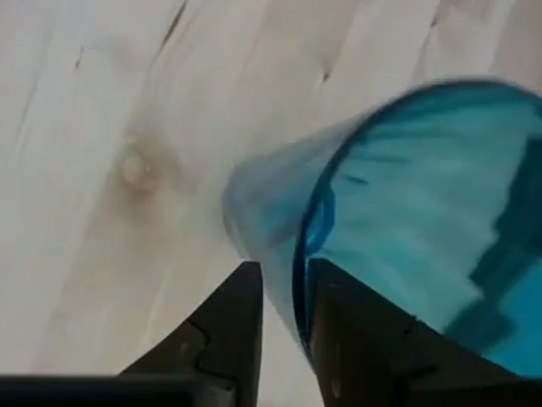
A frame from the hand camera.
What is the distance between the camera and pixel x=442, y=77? 11.7 in.
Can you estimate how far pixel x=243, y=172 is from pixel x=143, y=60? 3.2 in.
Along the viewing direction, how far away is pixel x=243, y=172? 10.4 in.
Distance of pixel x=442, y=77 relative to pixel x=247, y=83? 4.9 in.
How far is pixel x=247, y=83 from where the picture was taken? 10.3 in.
